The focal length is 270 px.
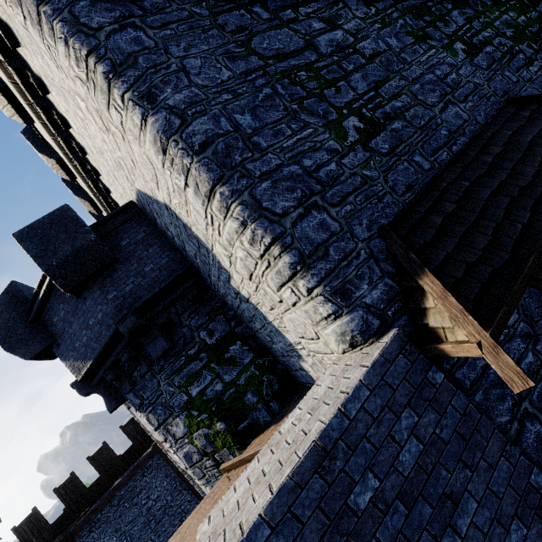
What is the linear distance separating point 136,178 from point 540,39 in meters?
9.43

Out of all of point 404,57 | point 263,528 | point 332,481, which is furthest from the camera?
point 404,57

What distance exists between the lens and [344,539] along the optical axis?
94.9 inches

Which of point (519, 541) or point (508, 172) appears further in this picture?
point (508, 172)

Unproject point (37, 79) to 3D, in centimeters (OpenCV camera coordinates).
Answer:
(-504, -415, 586)

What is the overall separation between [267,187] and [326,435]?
9.37 ft

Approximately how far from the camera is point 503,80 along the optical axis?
17.4 ft

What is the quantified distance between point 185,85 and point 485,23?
676 cm

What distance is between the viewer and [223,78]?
386cm

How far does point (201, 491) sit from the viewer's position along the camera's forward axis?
9.56 m

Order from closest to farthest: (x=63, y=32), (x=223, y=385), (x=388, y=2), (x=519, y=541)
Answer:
(x=519, y=541) → (x=63, y=32) → (x=388, y=2) → (x=223, y=385)

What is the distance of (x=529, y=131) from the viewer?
4.38 m

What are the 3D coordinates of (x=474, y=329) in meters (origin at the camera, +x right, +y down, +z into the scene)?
(1.91, 0.55, 2.55)

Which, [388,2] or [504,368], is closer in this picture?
[504,368]

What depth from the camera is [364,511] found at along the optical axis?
2.51m

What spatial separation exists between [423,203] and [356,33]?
346 cm

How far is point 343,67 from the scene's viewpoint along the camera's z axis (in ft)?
14.6

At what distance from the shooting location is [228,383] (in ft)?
23.7

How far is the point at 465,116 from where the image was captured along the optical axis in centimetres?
473

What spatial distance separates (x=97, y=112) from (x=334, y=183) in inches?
158

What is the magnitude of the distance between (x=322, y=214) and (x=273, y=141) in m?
1.22

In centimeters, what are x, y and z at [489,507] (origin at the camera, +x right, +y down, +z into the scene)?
(221, 240, 274)
